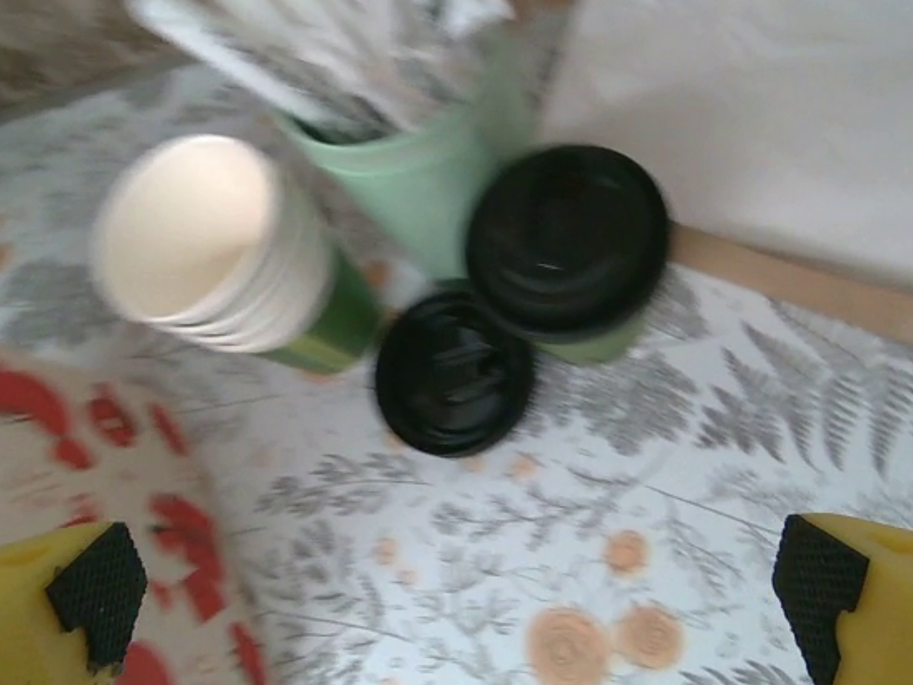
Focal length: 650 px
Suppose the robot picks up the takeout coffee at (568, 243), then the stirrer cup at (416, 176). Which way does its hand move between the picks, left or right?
left

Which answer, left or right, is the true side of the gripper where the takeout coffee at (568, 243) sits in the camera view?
right

